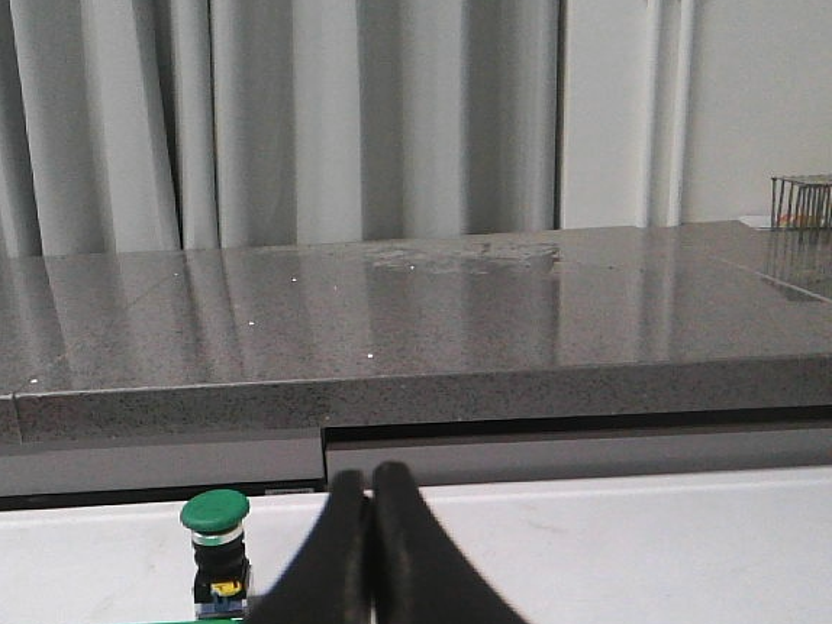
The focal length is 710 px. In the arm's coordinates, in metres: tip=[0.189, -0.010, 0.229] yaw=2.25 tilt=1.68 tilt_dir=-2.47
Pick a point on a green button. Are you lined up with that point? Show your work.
Green button: pixel (215, 510)
Where the gripper would land, going straight down: below the picture
Error right in the picture ≈ -0.098 m
Error up in the picture ≈ 0.259 m
Picture right, in the arm's axes = (cos(yaw), sin(yaw)) = (cos(2.25), sin(2.25)) = (-0.628, 0.778)
Picture up, in the arm's axes = (-sin(yaw), cos(yaw)) = (-0.778, -0.628)
Move = error right × picture right + error up × picture up = -0.098 × (-0.628, 0.778) + 0.259 × (-0.778, -0.628) = (-0.140, -0.239) m
Target = tip + move = (0.189, -0.010) + (-0.140, -0.239) = (0.049, -0.249) m
Length of the move = √((-0.140)² + (-0.239)²) = 0.277 m
Lined up (within 0.02 m)? 0.277 ≥ 0.02, so no
